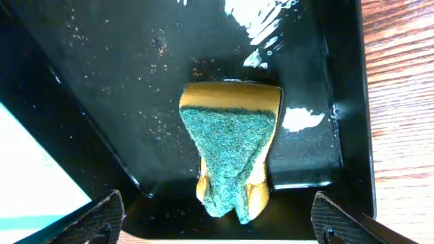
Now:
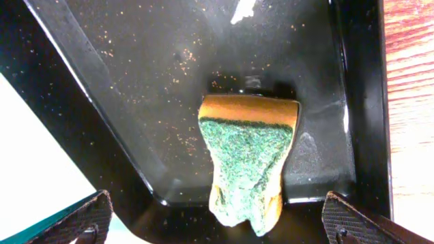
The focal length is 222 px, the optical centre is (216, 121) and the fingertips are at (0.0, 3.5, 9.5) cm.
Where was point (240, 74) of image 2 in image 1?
[222, 61]
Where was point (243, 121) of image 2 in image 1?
[224, 108]
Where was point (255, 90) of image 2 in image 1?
[237, 76]
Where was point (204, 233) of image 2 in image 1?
[191, 224]
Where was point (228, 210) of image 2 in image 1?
[215, 200]
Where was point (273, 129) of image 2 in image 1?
[255, 115]
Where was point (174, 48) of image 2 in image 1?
[153, 34]
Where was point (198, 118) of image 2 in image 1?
[179, 107]
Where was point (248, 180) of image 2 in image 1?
[232, 169]
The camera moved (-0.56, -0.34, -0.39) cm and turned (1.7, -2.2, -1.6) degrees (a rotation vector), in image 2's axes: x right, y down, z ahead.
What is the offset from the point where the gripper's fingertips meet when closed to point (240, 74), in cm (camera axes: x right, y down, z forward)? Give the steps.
Match in image 1: (222, 61)
Lens distortion: small
With the camera's turn undone = (222, 61) rotated by (-1.7, 2.2, 1.6) degrees = (232, 68)
Disparity in x = 232 - 240 = -8 px, too small to triangulate
Depth by eye ≈ 13.4 cm
Right of the camera = (x - centre x) × depth / focal length = (240 - 216) × 13.4 / 222 = 1.4 cm
Down from the camera = (y - centre y) × depth / focal length = (74 - 121) × 13.4 / 222 = -2.8 cm
Offset = (right, down, depth) - fingertips = (1.4, -2.8, 13.4) - (0.0, 3.5, 9.5) = (1.4, -6.3, 3.9) cm
If I closed now, would that point be between the fingertips? no
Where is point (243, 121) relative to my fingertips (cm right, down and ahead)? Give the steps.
Match in image 1: (224, 108)
Lens distortion: small
With the camera's turn undone = (224, 108) rotated by (-1.7, 2.2, 1.6) degrees = (233, 115)
Disparity in x = 233 - 243 = -10 px
Pixels from centre = 233 - 216 = 17 px
Depth = (focal length × move right - pixels from centre × move ahead) / disparity = (222 × (-0.56) - 17 × (-0.39)) / (-10) = (-124.32 - (-6.63)) / (-10) = -117.69 / (-10) = 11.8 cm
Right of the camera = (x - centre x) × depth / focal length = (243 - 216) × 11.8 / 222 = 1.4 cm
Down from the camera = (y - centre y) × depth / focal length = (121 - 121) × 11.8 / 222 = 0.0 cm
Offset = (right, down, depth) - fingertips = (1.4, 0.0, 11.8) - (0.0, 3.5, 9.5) = (1.4, -3.5, 2.3) cm
If I closed now, would that point be between the fingertips? no
